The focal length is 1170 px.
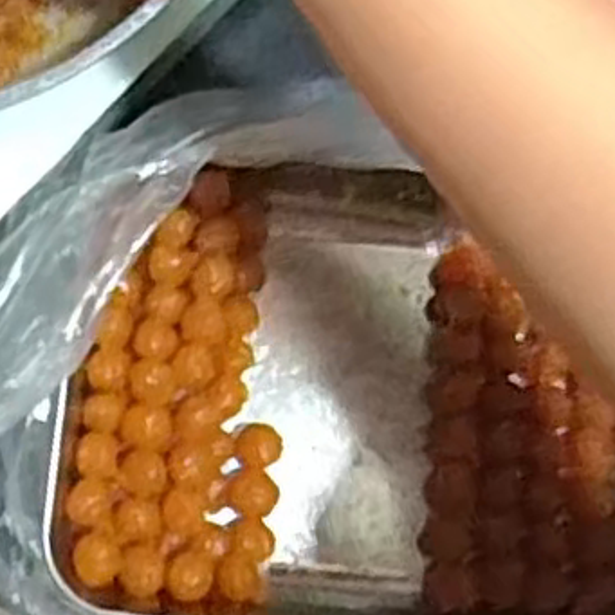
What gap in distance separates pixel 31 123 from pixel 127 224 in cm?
7.0

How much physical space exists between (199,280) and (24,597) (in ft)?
0.489

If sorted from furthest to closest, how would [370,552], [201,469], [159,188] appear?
1. [370,552]
2. [201,469]
3. [159,188]

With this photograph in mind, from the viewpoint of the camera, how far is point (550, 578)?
1.683 ft

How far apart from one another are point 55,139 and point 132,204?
0.057m

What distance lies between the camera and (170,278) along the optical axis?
0.507 meters

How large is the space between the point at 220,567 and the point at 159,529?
0.097ft

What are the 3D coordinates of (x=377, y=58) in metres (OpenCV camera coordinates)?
(0.019, -0.068, 0.319)

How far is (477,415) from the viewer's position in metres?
0.521

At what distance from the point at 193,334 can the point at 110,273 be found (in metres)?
0.074

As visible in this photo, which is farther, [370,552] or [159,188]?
[370,552]

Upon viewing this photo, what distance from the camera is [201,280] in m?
0.511

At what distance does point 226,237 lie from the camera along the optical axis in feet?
1.699

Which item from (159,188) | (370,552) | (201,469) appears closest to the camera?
(159,188)

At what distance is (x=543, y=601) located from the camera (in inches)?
20.16

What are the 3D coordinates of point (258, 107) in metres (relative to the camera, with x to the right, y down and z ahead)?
(-0.019, -0.080, 0.465)

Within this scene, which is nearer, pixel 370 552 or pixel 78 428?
pixel 78 428

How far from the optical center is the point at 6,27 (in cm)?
45.7

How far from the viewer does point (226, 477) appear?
507 mm

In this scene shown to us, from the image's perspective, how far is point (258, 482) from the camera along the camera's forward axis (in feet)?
1.670

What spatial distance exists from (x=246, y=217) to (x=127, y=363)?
0.281ft

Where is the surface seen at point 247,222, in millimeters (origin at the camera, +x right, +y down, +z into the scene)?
(-27, -38, 527)
